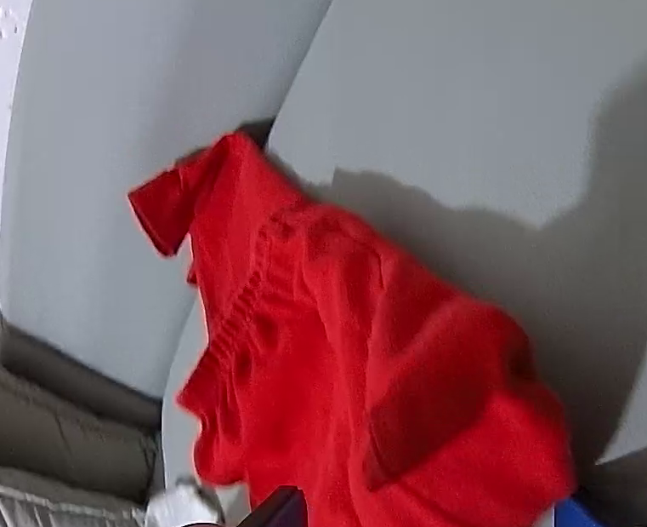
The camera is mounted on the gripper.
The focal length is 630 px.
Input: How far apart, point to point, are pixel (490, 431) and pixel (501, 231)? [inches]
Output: Straight line: 3.8 inches.
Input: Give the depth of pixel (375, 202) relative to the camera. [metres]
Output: It's 0.319 metres away.
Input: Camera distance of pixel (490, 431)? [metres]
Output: It's about 0.141 metres away.
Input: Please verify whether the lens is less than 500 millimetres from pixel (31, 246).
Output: nope
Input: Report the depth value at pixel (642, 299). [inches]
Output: The depth is 6.1 inches.
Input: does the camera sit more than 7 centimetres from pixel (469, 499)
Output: yep
